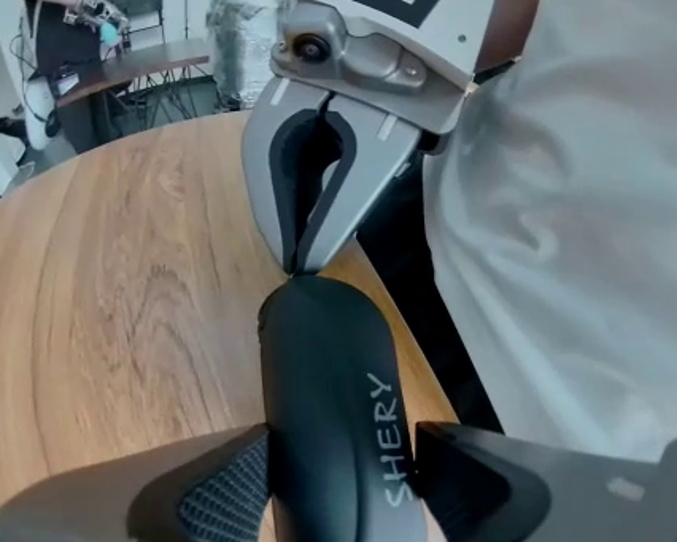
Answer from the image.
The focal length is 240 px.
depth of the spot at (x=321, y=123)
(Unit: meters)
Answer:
0.12 m
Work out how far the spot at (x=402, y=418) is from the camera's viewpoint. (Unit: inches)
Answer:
3 in
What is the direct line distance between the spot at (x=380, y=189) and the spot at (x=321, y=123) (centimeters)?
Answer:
5 cm
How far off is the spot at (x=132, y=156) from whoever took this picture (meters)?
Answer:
0.24 m
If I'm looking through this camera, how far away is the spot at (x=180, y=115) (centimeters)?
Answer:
165 cm
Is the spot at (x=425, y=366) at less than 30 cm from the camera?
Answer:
yes
